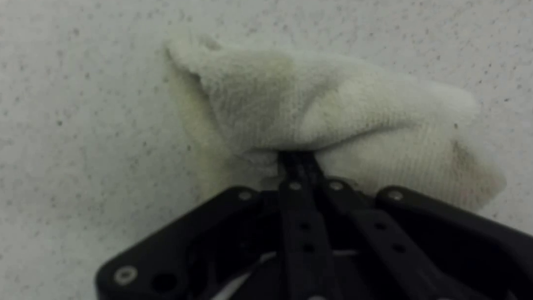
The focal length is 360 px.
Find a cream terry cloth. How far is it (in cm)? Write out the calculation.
Pixel: (269, 101)
Edges: (180, 115), (473, 127)
Size in the image = sqrt((473 - 180)**2 + (127 - 115)**2) = 293 px
Actual size ~ 12.6 cm
Distance from the camera = focal length * actual size / size in the image = 360 * 12.6 / 293 = 15.5 cm
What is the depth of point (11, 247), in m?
0.166
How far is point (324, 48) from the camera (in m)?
0.162
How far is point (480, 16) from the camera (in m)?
0.171
